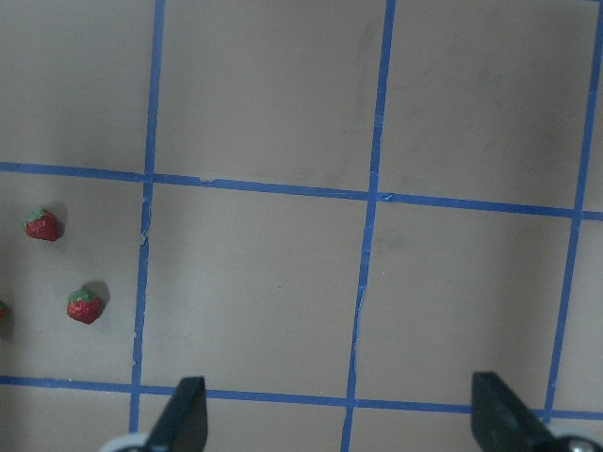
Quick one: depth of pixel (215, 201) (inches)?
Around 18.8 inches.
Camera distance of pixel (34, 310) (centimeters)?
Roughly 47.6 centimeters from the viewpoint.
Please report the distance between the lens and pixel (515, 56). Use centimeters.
It's 48.1 centimeters away.
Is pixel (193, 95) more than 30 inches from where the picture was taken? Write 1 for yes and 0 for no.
0
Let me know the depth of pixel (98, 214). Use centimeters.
Depth: 47.4 centimeters.
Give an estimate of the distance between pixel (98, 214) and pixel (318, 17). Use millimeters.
I get 319 millimeters.
